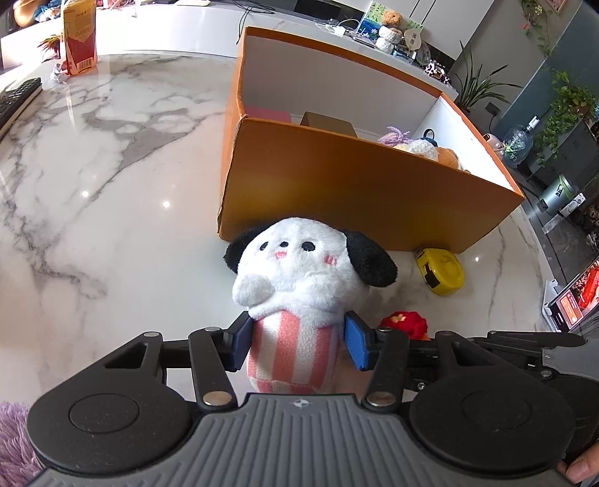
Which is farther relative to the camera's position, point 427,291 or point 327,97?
point 327,97

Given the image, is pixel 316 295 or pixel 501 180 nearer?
pixel 316 295

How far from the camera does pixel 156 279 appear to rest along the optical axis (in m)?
0.188

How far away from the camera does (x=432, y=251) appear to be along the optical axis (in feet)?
0.895

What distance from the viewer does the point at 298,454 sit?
0.145 ft

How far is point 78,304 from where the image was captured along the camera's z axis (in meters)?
0.155

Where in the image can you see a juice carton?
(78, 38)

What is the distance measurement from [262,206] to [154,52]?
1.736 metres

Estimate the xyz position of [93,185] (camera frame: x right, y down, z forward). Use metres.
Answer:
(-0.197, -0.062, 0.207)

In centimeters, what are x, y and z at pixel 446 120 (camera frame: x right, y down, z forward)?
(21.4, -19.0, 33.4)

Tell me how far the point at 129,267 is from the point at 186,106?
0.234 meters

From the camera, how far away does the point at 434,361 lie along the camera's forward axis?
3.31 inches

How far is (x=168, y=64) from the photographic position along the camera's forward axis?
0.360m

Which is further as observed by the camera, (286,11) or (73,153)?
(286,11)

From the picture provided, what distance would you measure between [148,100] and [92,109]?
8.2cm

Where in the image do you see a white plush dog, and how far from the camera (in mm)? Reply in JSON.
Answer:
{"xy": [300, 269], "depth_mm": 143}

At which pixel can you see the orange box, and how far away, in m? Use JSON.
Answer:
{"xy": [356, 187], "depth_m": 0.188}

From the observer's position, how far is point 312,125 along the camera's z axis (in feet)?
0.902

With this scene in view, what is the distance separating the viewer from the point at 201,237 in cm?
21.9
